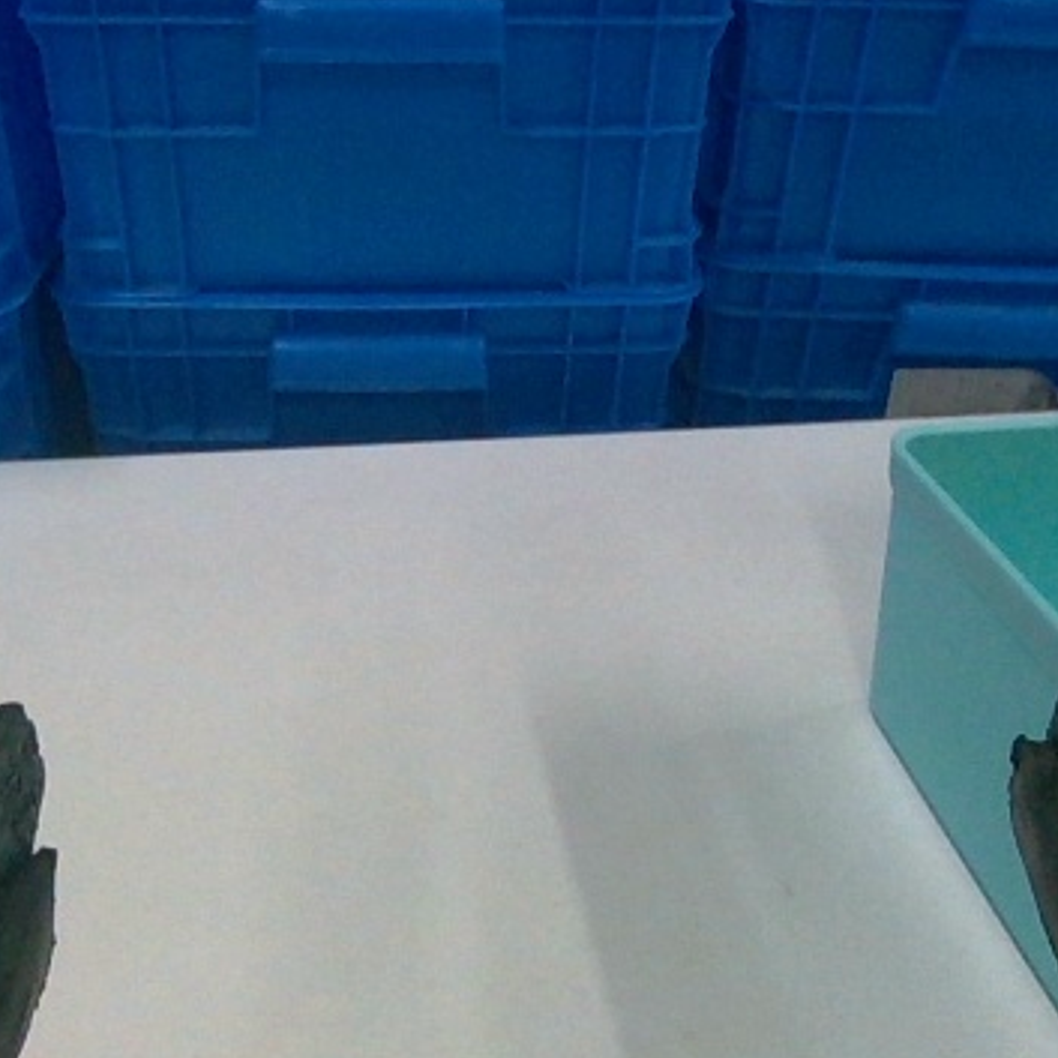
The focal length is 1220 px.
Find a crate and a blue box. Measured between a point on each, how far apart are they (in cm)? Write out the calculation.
Crate: at (460, 103), depth ≈ 52.9 cm
Blue box: at (481, 364), depth ≈ 58.0 cm
Gap in the image plane ≈ 11.1 cm
Depth gap = 58.0 - 52.9 = 5.1 cm
Total distance = √(gap in the image plane² + depth gap²) = √(11.1² + 5.1²) = 12.2 cm
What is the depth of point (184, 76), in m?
0.517
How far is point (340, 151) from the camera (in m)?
0.539
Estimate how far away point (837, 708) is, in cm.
40.6
